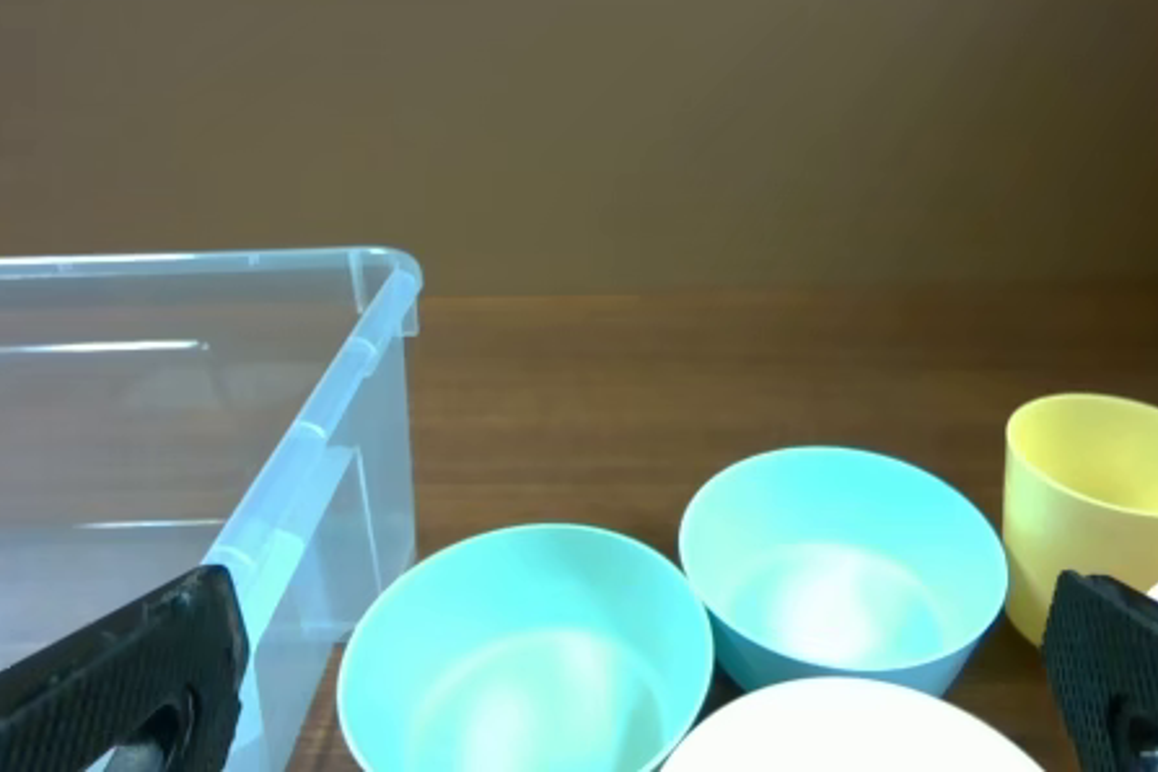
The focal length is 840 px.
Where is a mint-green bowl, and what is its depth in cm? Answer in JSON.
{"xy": [527, 667], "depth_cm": 31.6}
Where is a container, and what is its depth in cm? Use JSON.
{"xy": [130, 413], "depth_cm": 36.5}
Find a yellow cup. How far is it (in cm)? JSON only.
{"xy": [1125, 477], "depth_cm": 33.8}
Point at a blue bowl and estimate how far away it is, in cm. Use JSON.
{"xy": [843, 560], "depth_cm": 36.6}
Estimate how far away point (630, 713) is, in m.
0.298
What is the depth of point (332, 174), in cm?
59.2
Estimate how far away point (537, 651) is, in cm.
32.1
